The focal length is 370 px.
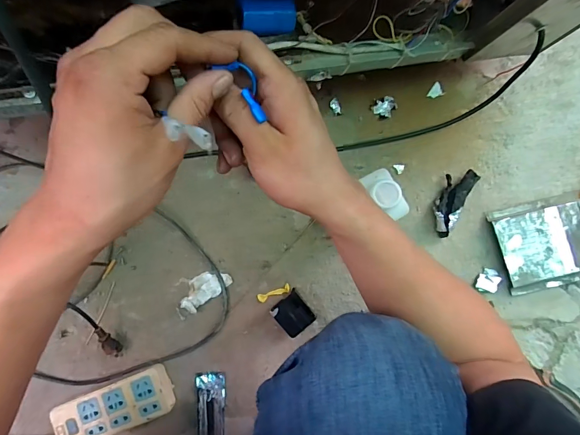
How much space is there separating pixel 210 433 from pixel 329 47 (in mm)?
617

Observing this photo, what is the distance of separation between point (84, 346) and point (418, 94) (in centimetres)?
74.4

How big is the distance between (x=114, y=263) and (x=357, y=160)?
46.9 centimetres

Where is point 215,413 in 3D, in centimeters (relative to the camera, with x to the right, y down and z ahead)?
(-12.5, 32.6, 61.9)

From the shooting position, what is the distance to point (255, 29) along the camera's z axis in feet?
1.388

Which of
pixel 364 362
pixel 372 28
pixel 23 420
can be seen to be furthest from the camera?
pixel 23 420

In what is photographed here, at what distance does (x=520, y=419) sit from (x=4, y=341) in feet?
1.026

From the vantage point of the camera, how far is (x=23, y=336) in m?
0.220

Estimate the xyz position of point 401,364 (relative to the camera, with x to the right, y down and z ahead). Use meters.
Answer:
(0.074, 0.098, 0.250)

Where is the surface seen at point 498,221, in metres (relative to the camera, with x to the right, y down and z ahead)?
(0.360, 0.007, 0.651)

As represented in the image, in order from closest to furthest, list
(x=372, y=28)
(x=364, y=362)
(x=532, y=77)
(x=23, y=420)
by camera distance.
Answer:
(x=364, y=362)
(x=372, y=28)
(x=23, y=420)
(x=532, y=77)

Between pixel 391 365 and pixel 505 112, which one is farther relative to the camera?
pixel 505 112

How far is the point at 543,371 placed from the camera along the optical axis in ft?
2.028

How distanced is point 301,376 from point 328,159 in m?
0.152

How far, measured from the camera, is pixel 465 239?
664mm

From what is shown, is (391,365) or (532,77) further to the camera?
(532,77)

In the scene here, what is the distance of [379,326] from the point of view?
11.01 inches

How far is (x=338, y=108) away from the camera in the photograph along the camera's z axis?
67.9cm

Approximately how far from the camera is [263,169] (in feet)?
0.834

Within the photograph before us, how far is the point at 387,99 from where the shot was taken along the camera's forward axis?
2.228 feet

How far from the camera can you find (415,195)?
67.2 cm

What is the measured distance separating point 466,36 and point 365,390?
543mm

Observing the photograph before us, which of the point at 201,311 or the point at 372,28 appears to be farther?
the point at 201,311
